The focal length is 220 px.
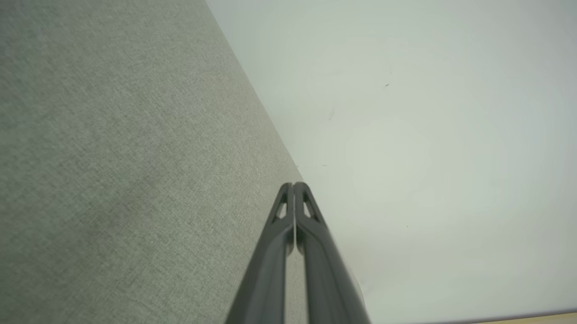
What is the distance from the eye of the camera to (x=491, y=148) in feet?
2.176

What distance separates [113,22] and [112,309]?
0.198 meters

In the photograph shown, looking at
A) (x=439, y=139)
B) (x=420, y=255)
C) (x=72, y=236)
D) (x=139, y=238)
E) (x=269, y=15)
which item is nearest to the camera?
(x=72, y=236)

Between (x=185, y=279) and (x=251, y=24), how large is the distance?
1.992 ft

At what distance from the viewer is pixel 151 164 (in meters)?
0.154

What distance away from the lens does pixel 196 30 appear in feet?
0.882

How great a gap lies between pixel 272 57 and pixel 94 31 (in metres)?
0.506

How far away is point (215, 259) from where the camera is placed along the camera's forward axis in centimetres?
18.1

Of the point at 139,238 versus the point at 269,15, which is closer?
the point at 139,238

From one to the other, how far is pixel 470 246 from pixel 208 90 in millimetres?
1149

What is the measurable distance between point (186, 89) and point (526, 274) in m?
1.460

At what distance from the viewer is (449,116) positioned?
0.630 metres

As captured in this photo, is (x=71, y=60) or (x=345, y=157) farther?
(x=345, y=157)

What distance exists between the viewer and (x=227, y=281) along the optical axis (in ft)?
0.612

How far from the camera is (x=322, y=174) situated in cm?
79.1

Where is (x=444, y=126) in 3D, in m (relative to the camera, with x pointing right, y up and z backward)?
(0.455, 0.138, -0.648)

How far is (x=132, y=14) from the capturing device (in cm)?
17.9

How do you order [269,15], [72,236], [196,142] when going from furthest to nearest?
1. [269,15]
2. [196,142]
3. [72,236]

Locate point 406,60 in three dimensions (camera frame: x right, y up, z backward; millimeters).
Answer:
(298, 291, -565)

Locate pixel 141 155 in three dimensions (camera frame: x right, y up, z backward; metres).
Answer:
(-0.103, 0.011, -0.150)

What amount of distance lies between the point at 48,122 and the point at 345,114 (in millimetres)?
641

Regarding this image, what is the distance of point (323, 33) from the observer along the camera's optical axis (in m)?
0.549
